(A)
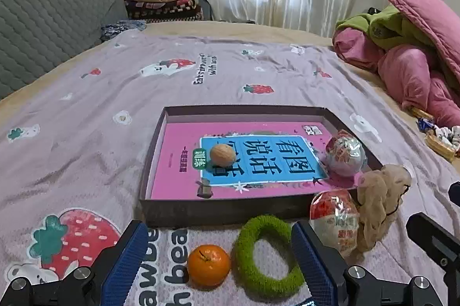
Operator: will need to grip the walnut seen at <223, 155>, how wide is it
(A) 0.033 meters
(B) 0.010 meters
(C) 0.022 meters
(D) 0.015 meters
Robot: (A) 0.033 meters
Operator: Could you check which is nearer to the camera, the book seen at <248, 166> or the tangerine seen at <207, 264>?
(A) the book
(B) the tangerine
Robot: (B) the tangerine
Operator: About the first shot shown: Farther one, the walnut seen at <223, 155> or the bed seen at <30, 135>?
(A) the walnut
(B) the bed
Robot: (B) the bed
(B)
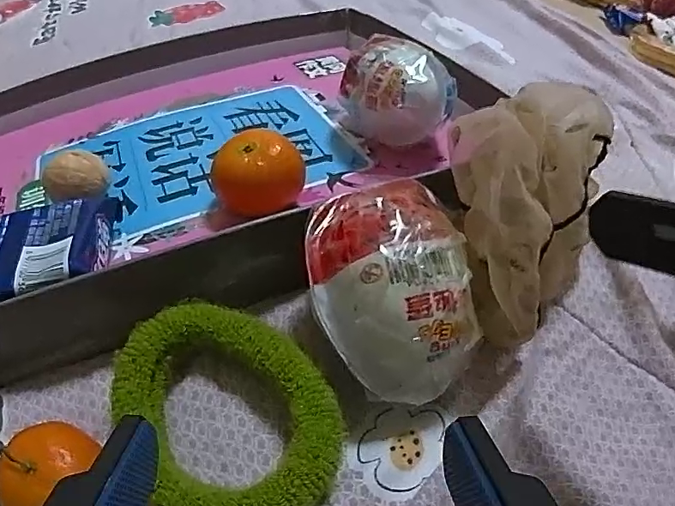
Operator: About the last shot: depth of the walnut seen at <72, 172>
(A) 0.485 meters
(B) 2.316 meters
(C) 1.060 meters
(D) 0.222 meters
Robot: (D) 0.222 meters
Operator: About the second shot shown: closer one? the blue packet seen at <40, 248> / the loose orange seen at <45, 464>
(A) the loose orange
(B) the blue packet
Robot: (A) the loose orange
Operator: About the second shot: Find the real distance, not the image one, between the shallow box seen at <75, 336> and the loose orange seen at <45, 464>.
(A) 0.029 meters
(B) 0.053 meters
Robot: (B) 0.053 meters
